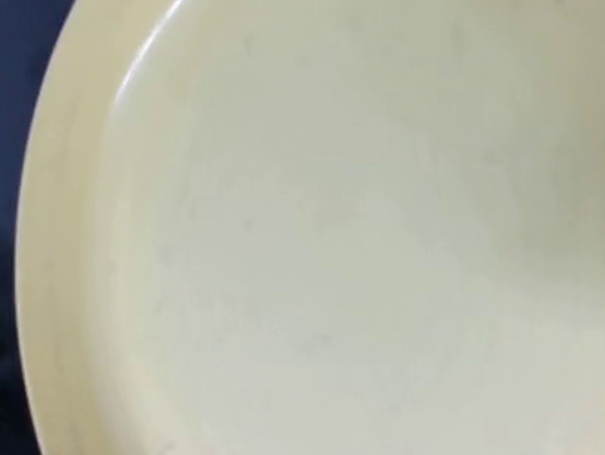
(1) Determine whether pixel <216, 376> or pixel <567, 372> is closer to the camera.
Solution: Looks like pixel <567, 372>.
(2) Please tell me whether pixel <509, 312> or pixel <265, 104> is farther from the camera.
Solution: The more distant is pixel <265, 104>.
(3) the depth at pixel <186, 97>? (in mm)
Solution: It's roughly 227 mm from the lens.
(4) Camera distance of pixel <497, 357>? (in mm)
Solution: The depth is 173 mm.
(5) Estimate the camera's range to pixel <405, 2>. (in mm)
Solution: I'd estimate 187 mm.
